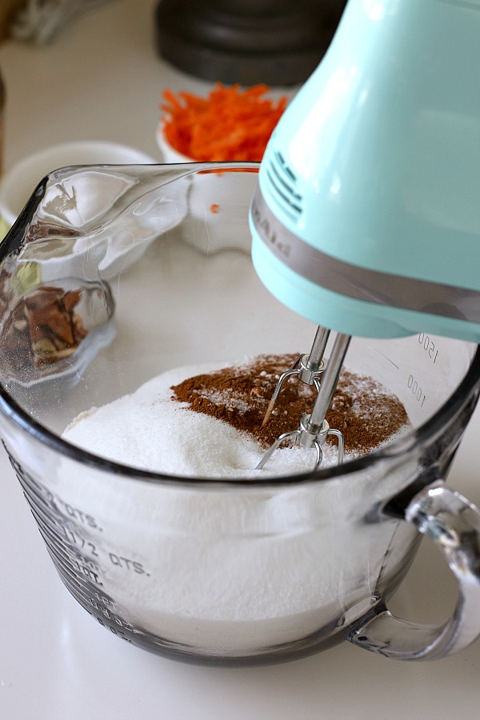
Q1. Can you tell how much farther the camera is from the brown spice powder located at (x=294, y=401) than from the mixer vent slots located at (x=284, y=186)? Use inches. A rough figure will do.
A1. Roughly 7 inches

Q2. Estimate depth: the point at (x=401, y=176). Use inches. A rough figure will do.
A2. Roughly 20 inches

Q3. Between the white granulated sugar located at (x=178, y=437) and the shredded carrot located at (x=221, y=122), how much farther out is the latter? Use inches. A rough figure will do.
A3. Roughly 11 inches

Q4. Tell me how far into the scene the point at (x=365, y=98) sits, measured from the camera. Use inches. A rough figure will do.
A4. Roughly 20 inches

